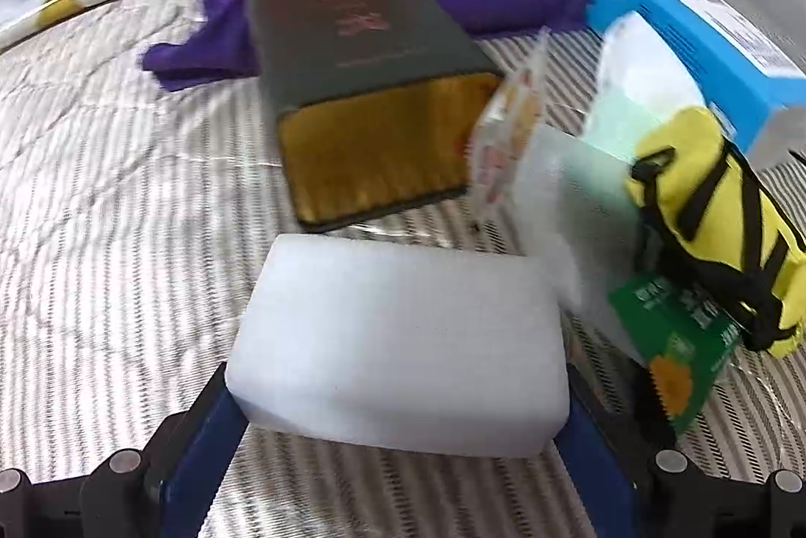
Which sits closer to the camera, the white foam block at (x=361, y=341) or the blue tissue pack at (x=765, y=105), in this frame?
The white foam block is in front.
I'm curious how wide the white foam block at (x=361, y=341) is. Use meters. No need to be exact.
Approximately 0.05m.
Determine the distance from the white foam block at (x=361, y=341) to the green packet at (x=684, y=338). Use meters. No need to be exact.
About 0.10m apart.
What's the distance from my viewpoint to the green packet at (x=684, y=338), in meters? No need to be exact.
Approximately 0.12m.
